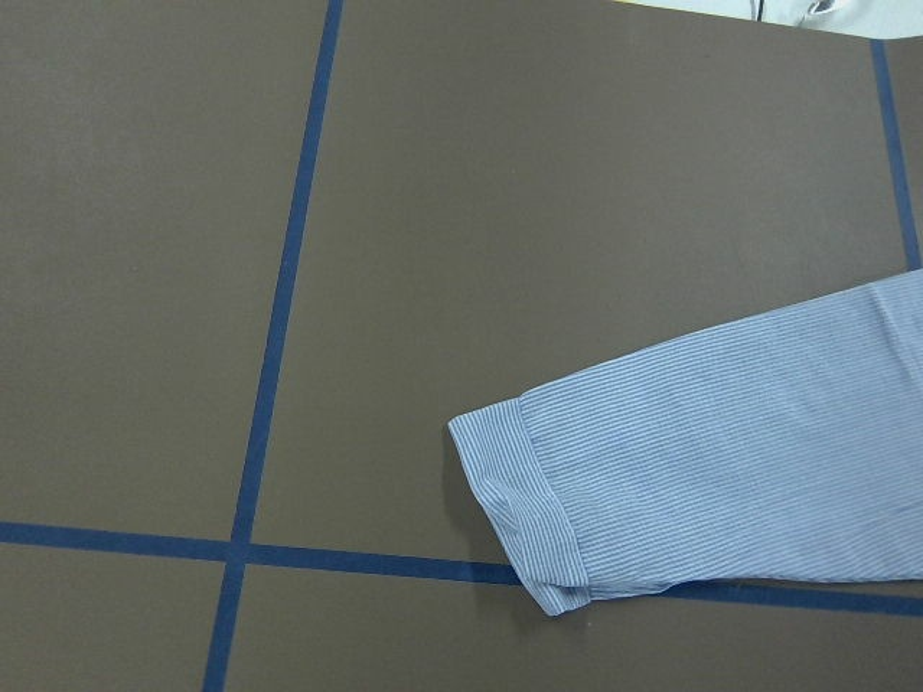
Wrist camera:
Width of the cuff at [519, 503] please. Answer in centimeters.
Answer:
roughly 3.8 centimeters
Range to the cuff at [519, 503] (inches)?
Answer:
roughly 13.9 inches
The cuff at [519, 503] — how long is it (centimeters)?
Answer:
roughly 11.3 centimeters
